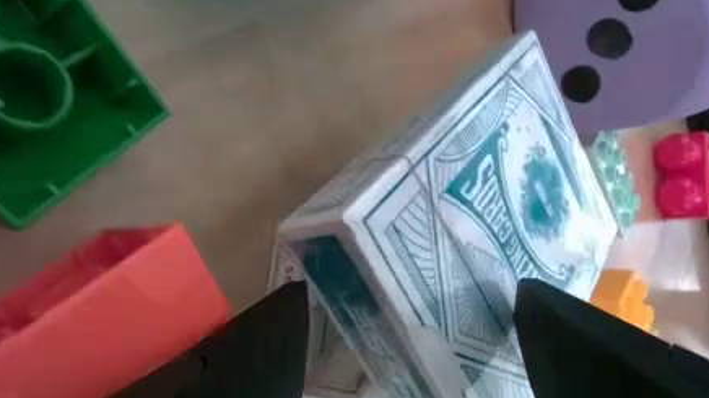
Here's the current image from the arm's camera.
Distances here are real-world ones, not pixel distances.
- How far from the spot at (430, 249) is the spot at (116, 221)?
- 0.063m
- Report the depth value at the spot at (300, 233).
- 0.089m
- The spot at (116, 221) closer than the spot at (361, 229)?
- no
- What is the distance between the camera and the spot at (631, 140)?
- 0.347m
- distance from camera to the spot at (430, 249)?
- 0.093m
